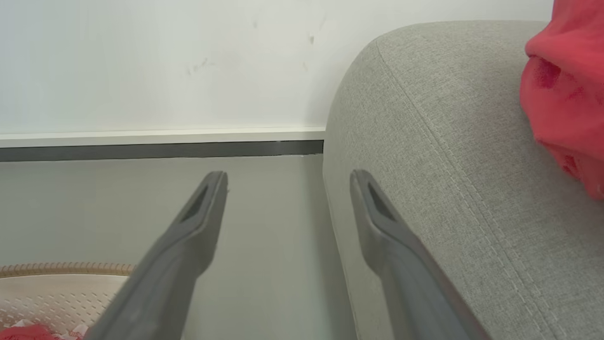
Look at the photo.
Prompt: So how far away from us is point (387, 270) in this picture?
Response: 7.3 cm

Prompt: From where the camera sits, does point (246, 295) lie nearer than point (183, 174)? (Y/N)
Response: Y

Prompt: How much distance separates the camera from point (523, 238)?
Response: 15.9 cm

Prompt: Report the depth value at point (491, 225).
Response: 17.2 cm

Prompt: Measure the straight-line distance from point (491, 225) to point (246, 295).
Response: 36.3 cm

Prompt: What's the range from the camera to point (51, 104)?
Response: 51.6 cm

